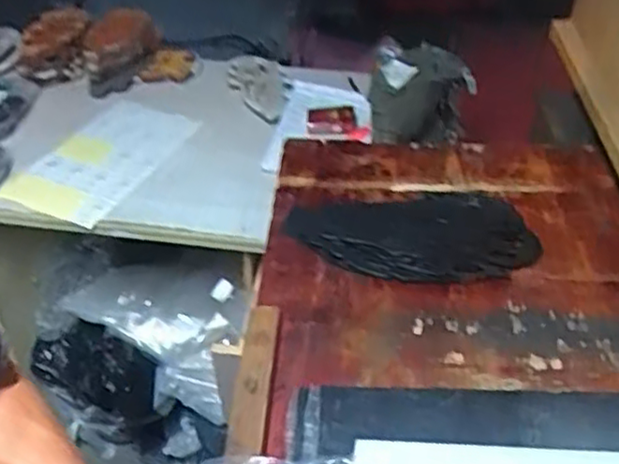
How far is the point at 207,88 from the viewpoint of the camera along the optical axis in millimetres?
1461

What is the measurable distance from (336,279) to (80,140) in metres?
0.703

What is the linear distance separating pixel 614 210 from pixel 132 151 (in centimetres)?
81.9

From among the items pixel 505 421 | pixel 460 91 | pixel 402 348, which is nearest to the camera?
pixel 505 421

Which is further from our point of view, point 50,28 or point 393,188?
point 50,28

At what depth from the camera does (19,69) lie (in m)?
1.418

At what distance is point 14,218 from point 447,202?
72.0 centimetres

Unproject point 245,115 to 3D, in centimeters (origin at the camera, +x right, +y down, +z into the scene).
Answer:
(-12.6, -23.2, 136.0)

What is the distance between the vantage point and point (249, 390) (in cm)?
67.1

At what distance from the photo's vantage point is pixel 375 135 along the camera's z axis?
1.132 m

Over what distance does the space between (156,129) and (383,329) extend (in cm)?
79.7

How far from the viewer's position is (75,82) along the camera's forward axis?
55.87 inches

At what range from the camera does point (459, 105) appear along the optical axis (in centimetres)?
124.1

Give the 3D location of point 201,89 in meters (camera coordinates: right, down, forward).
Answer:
(-0.231, -0.306, 1.470)

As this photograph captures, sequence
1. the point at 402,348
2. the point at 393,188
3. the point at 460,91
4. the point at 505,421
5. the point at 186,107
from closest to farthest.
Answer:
the point at 505,421, the point at 402,348, the point at 393,188, the point at 460,91, the point at 186,107

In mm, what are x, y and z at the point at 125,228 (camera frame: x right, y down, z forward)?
(-295, -5, 1100)

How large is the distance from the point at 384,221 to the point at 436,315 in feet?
0.499

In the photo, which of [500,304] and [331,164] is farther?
[331,164]

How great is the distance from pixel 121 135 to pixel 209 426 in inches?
25.24

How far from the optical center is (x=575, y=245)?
32.92 inches

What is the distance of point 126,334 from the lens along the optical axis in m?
1.370

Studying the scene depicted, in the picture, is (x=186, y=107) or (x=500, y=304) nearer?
(x=500, y=304)

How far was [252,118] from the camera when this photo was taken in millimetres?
1349
